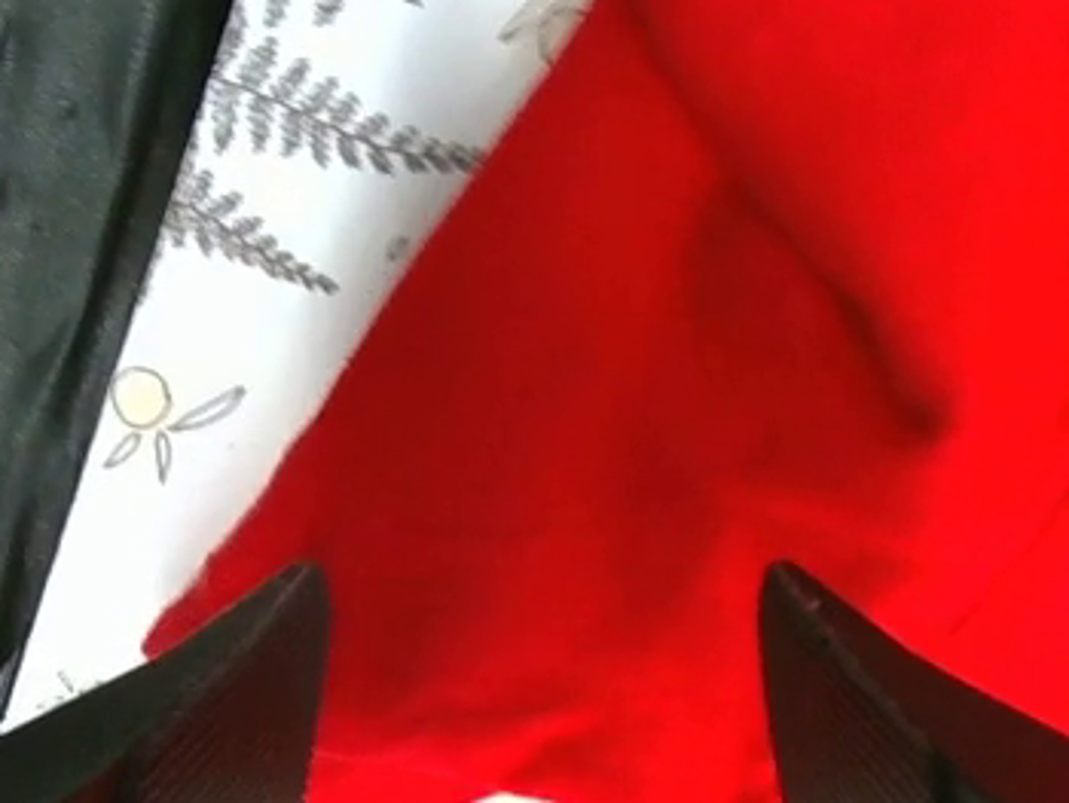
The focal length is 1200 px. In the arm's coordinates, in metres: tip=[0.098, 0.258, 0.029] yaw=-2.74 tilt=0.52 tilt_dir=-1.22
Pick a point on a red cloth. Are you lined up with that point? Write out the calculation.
Red cloth: at (1000, 227)
Spot straight below the gripper: (538, 549)
Offset right in the picture: about 0.054 m
Offset up in the picture: about 0.043 m
Picture right, in the arm's axes = (cos(yaw), sin(yaw)) = (cos(-2.74), sin(-2.74)) = (-0.920, -0.391)
Picture up, in the arm's axes = (-sin(yaw), cos(yaw)) = (0.391, -0.920)
Move = offset right * picture right + offset up * picture up = 0.054 * (-0.920, -0.391) + 0.043 * (0.391, -0.920) = (-0.033, -0.061) m
Target = tip + move = (0.098, 0.258) + (-0.033, -0.061) = (0.065, 0.197) m
Distance to move = sqrt((-0.033)^2 + (-0.061)^2) = 0.069 m
Lined up (within 0.02 m)? 0.069 >= 0.02, so no
